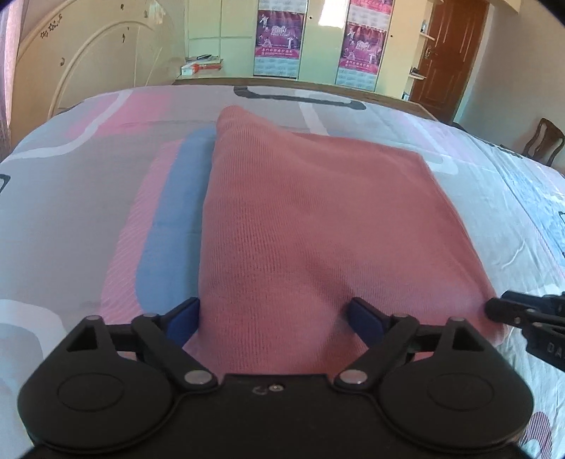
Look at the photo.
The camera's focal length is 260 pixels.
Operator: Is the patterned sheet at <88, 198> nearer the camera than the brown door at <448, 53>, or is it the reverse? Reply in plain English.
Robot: Between the patterned sheet at <88, 198> and the brown door at <448, 53>, the lens is nearest to the patterned sheet.
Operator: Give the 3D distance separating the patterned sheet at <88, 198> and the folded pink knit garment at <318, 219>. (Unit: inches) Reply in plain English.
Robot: A string stretched from the patterned sheet at <88, 198> to the folded pink knit garment at <318, 219> would measure 9.4 in.
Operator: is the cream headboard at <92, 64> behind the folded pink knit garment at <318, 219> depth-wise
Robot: Yes.
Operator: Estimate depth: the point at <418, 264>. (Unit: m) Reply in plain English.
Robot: The point at <418, 264> is at a depth of 0.164 m.
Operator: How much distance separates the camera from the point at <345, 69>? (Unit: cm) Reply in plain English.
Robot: In this image, the depth of the point at <345, 69> is roughly 198.3 cm.
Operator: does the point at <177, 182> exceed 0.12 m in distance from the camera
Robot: Yes.
